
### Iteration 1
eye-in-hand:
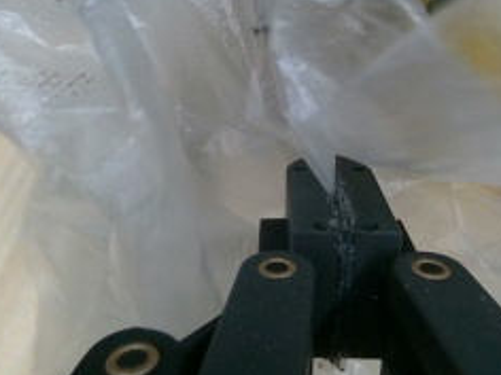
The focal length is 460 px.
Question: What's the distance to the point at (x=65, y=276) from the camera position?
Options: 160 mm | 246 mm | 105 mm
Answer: 160 mm

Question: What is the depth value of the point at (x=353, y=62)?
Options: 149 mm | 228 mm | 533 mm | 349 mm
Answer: 149 mm

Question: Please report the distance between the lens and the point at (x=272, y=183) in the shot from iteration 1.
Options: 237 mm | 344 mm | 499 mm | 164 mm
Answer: 164 mm

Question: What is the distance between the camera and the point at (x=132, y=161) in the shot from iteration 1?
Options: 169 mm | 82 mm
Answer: 169 mm


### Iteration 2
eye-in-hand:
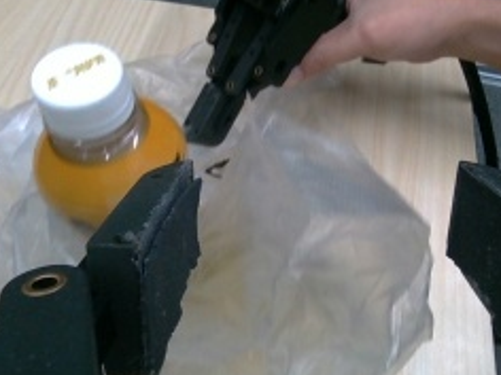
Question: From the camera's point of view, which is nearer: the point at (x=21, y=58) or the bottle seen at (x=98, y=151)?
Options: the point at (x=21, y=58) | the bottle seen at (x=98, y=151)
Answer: the bottle seen at (x=98, y=151)

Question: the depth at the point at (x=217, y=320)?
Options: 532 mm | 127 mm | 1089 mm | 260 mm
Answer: 260 mm


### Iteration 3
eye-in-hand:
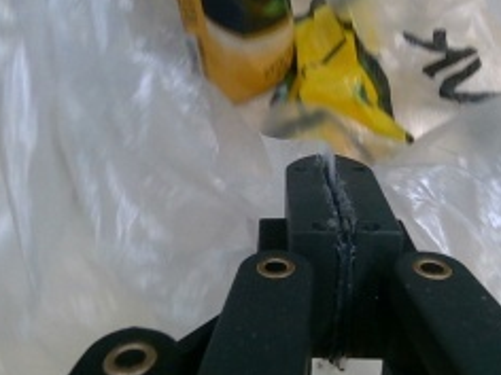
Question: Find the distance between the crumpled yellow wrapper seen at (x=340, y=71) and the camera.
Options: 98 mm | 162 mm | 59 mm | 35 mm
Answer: 162 mm

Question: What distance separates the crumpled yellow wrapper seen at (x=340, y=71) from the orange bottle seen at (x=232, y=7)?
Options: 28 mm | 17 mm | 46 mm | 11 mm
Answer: 46 mm

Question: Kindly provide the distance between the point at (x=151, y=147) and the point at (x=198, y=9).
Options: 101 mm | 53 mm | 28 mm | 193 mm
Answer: 53 mm

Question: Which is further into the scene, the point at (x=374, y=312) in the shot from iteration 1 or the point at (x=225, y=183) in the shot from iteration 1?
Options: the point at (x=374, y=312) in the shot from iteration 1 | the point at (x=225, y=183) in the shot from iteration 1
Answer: the point at (x=225, y=183) in the shot from iteration 1


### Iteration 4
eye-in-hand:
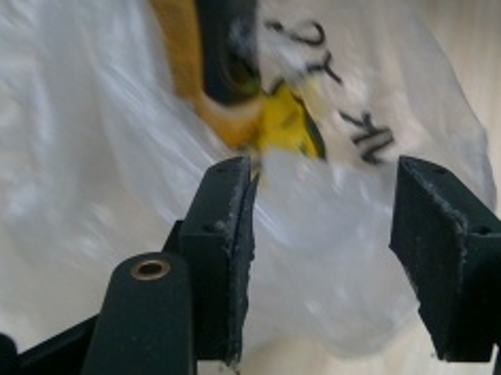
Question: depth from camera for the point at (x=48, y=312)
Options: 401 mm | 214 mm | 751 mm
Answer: 214 mm

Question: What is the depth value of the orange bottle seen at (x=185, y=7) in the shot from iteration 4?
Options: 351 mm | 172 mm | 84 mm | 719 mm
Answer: 172 mm

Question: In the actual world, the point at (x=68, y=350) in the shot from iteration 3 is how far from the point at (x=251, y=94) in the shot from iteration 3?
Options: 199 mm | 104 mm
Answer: 104 mm


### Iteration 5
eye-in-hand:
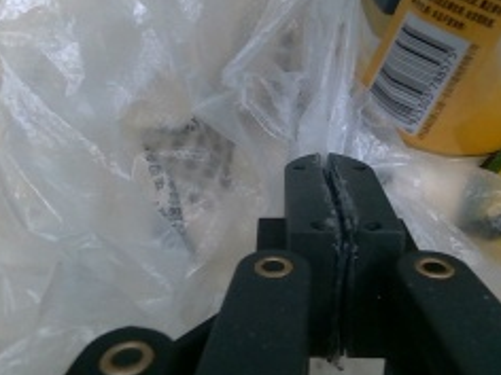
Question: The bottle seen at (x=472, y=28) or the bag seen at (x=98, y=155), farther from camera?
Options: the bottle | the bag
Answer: the bag

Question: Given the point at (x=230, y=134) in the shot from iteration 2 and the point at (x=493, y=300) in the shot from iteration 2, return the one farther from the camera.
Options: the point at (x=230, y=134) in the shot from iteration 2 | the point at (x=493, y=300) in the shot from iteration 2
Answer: the point at (x=230, y=134) in the shot from iteration 2

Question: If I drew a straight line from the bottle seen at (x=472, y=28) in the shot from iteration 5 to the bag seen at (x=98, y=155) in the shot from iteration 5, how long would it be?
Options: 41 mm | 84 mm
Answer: 84 mm


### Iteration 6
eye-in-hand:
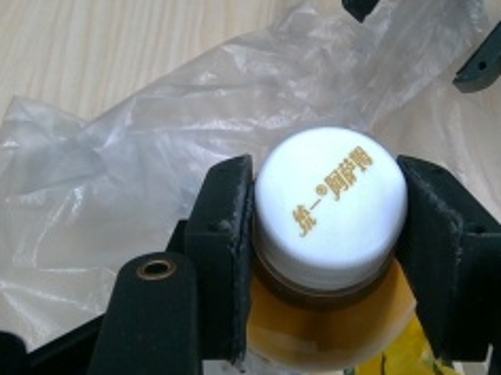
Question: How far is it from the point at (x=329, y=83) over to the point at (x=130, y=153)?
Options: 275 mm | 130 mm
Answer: 130 mm

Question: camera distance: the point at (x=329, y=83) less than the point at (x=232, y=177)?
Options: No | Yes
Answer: No

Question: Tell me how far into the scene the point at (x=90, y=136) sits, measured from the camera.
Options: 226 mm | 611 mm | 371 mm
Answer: 226 mm

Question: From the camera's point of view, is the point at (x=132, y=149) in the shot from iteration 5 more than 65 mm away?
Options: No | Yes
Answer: Yes

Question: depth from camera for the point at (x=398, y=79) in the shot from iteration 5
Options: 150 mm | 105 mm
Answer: 105 mm

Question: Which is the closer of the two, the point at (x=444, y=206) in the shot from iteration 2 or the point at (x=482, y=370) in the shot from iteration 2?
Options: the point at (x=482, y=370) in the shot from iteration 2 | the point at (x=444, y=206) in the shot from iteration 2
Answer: the point at (x=482, y=370) in the shot from iteration 2

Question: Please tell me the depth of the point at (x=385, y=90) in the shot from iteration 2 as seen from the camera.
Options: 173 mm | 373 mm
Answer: 373 mm

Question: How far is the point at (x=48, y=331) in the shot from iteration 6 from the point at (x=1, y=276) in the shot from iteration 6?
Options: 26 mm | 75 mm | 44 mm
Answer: 26 mm

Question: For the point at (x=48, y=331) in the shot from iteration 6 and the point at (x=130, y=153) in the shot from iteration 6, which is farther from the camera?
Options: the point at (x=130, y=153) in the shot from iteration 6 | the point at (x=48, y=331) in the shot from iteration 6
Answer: the point at (x=130, y=153) in the shot from iteration 6

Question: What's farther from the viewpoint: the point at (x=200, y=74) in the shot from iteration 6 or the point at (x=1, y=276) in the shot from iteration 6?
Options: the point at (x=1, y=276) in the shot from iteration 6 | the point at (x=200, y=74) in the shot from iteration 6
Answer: the point at (x=200, y=74) in the shot from iteration 6

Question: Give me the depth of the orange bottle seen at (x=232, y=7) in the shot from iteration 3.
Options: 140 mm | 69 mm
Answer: 140 mm

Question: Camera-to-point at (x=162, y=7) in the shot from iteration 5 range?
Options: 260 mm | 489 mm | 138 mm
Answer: 138 mm

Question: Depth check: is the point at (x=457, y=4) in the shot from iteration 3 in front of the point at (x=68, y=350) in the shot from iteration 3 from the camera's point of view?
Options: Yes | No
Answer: No

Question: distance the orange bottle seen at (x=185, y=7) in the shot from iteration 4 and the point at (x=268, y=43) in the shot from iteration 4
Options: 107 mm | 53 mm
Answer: 107 mm

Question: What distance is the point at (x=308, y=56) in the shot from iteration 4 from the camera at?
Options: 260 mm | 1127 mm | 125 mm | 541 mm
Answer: 260 mm

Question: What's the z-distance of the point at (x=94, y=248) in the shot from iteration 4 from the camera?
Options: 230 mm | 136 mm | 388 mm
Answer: 230 mm

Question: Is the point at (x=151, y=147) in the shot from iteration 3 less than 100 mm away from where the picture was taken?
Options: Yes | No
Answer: No

